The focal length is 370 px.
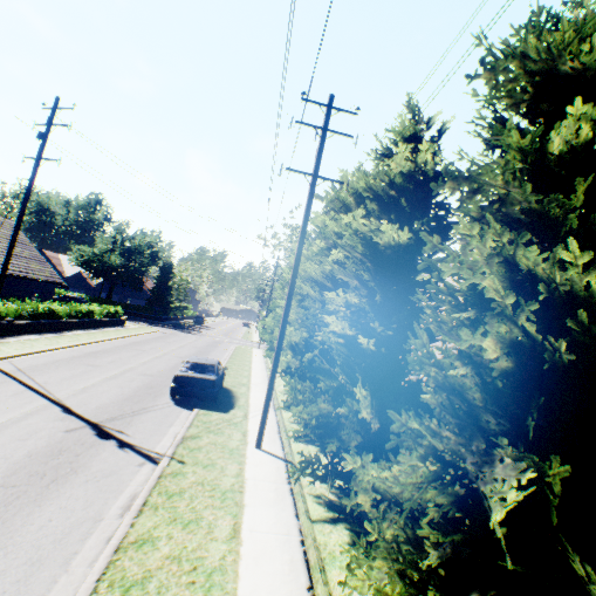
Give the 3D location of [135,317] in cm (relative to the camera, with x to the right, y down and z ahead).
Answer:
(-2357, 271, 5595)

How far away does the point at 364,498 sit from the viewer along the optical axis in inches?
184

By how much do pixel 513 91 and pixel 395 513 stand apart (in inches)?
232

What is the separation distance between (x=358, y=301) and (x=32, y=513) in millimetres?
7526

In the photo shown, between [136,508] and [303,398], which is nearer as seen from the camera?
[136,508]

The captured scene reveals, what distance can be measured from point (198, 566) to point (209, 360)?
37.8 ft

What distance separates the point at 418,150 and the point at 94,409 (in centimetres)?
1299

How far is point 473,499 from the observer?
4.11m

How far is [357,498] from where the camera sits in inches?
183

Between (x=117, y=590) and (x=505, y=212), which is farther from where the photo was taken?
(x=117, y=590)

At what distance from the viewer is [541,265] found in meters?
3.77

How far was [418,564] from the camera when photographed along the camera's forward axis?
3913 mm

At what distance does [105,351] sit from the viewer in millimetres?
23988

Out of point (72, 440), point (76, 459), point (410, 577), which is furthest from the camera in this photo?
point (72, 440)

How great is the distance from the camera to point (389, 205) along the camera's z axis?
365 inches

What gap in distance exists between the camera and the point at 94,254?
56691 millimetres

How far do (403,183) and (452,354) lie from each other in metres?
6.17

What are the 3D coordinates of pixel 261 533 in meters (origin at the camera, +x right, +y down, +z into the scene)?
(-0.66, 4.42, 7.40)

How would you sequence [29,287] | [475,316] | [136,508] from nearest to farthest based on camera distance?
[475,316]
[136,508]
[29,287]

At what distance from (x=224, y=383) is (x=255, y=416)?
5801 mm

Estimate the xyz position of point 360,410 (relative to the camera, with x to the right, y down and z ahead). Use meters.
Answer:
(1.41, 2.48, 8.47)

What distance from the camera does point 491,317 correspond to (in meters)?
3.67

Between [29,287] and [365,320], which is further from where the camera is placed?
[29,287]
